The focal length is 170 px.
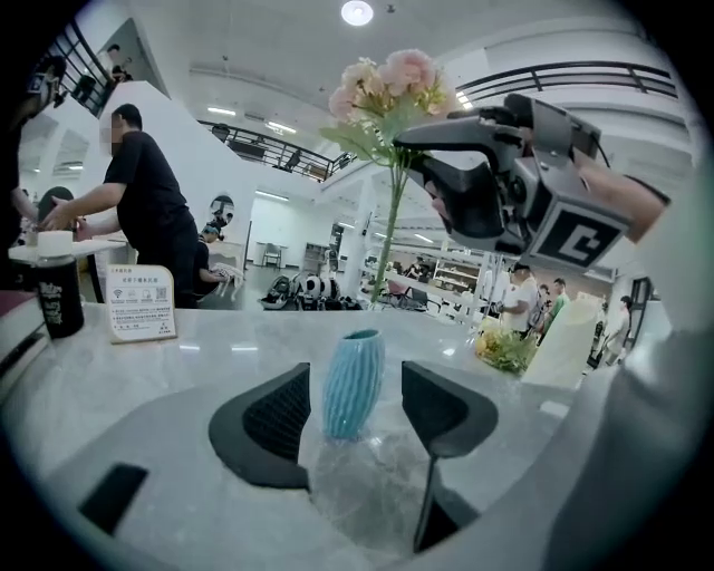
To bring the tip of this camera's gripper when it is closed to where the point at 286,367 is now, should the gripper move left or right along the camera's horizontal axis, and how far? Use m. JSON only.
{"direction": "left", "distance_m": 0.118}

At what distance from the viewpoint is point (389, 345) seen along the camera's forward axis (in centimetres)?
37.9

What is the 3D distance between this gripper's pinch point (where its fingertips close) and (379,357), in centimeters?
2.6

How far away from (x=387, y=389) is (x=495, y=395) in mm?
219

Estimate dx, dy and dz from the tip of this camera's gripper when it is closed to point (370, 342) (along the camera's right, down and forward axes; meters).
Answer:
(0.003, -0.003, 0.019)

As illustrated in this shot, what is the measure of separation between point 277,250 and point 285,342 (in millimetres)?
5148

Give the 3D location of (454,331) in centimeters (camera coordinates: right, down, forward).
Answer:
(35.3, 19.0, 55.1)

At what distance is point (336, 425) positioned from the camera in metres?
0.131

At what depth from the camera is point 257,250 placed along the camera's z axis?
4.736 m

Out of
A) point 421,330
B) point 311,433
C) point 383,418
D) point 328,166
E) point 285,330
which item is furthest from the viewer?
point 328,166

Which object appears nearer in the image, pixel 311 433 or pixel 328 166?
pixel 311 433

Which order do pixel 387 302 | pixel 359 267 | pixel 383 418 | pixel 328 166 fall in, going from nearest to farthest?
pixel 383 418, pixel 387 302, pixel 359 267, pixel 328 166

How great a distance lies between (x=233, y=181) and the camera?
2333 millimetres

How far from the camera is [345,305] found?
8.208 ft

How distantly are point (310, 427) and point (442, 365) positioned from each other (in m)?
0.294

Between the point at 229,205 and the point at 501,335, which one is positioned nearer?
the point at 501,335

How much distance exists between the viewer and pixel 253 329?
0.304 m

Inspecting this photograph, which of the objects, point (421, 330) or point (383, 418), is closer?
point (383, 418)

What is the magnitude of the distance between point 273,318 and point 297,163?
5.716 metres

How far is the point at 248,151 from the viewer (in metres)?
3.421

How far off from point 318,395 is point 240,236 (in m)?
3.215

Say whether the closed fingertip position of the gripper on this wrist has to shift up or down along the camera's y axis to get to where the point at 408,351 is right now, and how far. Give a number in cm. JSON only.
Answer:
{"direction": "down", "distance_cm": 11.3}

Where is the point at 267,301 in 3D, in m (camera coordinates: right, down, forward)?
(-1.210, 0.291, 2.082)

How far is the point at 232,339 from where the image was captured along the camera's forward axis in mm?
252

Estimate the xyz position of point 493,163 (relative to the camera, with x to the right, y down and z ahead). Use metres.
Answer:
(0.116, -0.099, 0.102)

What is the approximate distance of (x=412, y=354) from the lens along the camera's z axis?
0.353 m

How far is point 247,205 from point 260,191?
2.578m
